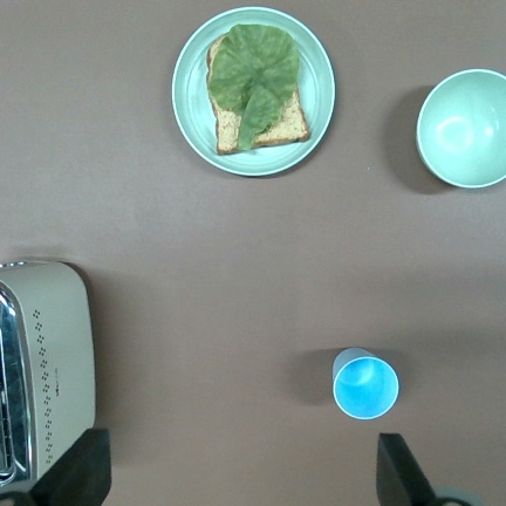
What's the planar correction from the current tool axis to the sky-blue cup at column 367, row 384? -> 13 centimeters to the right / 10 centimeters down
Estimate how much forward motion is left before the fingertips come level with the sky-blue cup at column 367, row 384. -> 42 centimeters
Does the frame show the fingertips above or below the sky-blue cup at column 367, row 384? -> below
